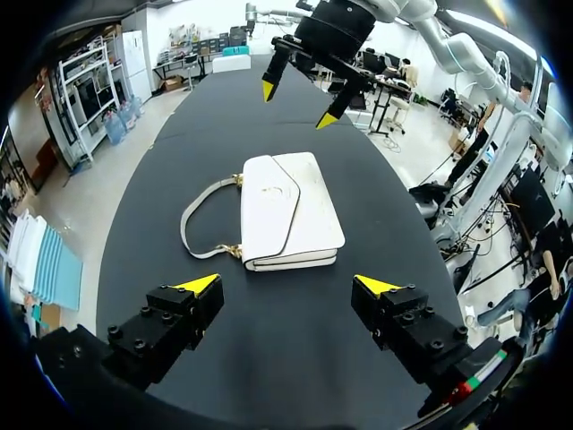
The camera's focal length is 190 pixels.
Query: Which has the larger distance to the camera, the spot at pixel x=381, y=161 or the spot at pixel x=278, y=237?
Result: spot at pixel x=381, y=161
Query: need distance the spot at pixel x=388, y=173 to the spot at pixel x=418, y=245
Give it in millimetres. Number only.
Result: 209
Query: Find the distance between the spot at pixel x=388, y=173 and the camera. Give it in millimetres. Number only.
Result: 431
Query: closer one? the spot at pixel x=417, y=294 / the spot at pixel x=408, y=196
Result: spot at pixel x=417, y=294
